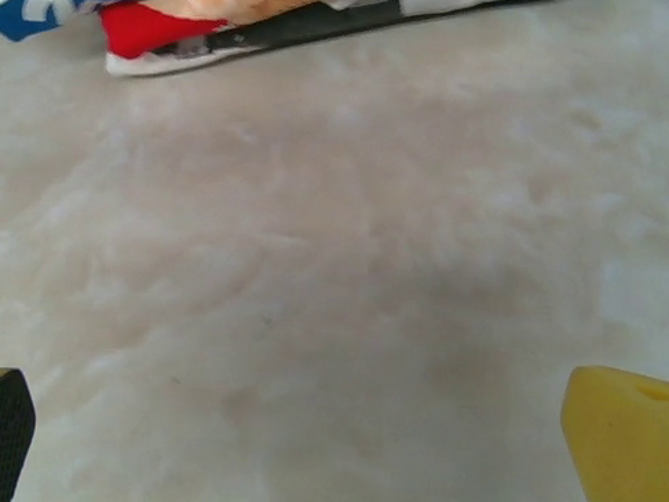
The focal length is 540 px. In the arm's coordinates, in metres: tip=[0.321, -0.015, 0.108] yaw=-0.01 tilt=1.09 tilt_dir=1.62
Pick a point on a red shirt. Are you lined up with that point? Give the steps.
Red shirt: pixel (150, 28)
Going straight down, the gripper lands at: (329, 484)
Offset right in the image: about -0.066 m
Offset up in the image: about 0.165 m
Image right, in the arm's axes = (cos(yaw), sin(yaw)) = (cos(-0.01), sin(-0.01)) = (1.000, -0.010)
Image up, in the arm's axes = (-sin(yaw), cos(yaw)) = (0.010, 1.000)
Move = offset right * image right + offset up * image up = -0.066 * (1.000, -0.010) + 0.165 * (0.010, 1.000) = (-0.064, 0.166) m
Goal = tip + move = (0.321, -0.015) + (-0.064, 0.166) = (0.257, 0.151) m
Length of the move = sqrt((-0.064)^2 + 0.166^2) = 0.178 m
Lined up (within 0.02 m)? 0.178 >= 0.02, so no
